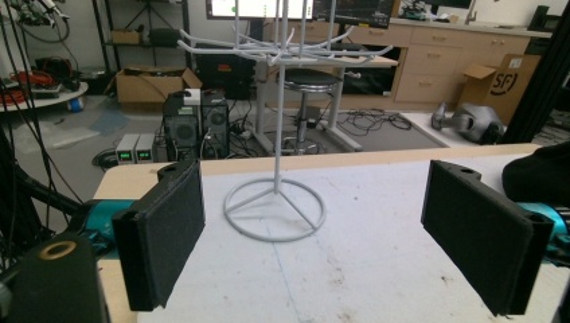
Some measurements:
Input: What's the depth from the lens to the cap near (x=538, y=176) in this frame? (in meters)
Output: 0.43 m
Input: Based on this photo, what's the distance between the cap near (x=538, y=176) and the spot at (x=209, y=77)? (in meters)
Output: 2.71 m
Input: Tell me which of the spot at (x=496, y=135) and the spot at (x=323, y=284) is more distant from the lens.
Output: the spot at (x=496, y=135)
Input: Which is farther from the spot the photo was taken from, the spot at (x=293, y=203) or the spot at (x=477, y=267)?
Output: the spot at (x=293, y=203)
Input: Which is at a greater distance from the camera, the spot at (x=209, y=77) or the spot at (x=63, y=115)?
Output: the spot at (x=209, y=77)
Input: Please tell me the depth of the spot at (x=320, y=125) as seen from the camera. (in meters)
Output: 2.36 m
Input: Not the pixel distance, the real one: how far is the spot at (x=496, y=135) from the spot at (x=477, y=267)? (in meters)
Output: 2.80 m
